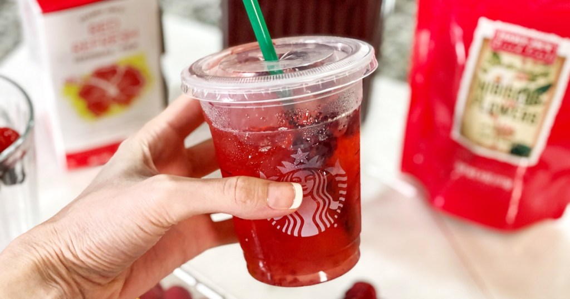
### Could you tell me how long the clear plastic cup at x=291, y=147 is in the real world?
Somewhere around 12.2 centimetres.

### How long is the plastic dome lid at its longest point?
Approximately 9.5 centimetres.

